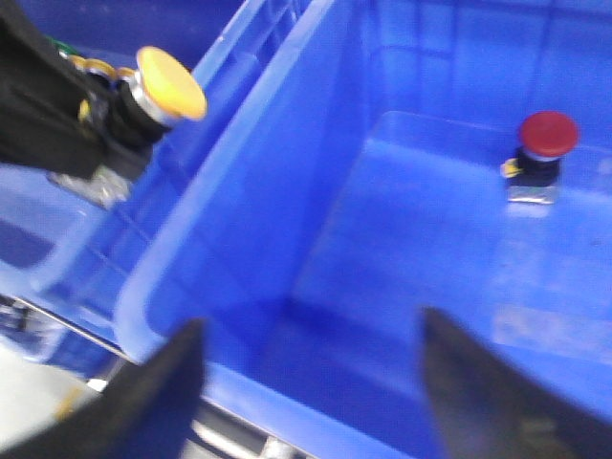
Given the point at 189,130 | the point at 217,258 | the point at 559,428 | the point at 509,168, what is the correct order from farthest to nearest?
the point at 509,168
the point at 189,130
the point at 217,258
the point at 559,428

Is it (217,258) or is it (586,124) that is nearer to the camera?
(217,258)

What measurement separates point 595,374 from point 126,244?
12.20 inches

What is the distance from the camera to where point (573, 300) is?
0.332 m

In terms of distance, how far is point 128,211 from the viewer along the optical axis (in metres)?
0.279

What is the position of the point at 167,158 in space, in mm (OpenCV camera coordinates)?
(-87, -37, 286)

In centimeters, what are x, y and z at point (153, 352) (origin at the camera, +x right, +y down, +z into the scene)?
(-3.1, 2.6, 9.2)

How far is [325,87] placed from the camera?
332 mm

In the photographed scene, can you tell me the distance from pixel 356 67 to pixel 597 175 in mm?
208

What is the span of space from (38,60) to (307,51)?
0.152 m

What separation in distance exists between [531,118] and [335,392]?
23.7cm

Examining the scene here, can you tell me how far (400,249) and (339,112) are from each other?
0.392ft

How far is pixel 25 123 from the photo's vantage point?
0.200 metres

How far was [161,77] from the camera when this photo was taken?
0.655 ft

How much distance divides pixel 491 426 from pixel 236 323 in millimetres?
251

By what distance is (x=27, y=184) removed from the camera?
521 millimetres

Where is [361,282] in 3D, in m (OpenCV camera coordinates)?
(0.041, 0.050, 0.372)

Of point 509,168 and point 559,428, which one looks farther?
point 509,168

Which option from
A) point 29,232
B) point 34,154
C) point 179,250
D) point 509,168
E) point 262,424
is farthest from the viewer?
point 29,232

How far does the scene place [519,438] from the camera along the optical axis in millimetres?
66

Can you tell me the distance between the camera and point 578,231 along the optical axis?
0.355 meters

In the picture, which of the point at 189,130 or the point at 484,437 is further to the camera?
the point at 189,130

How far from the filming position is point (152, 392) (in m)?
0.080
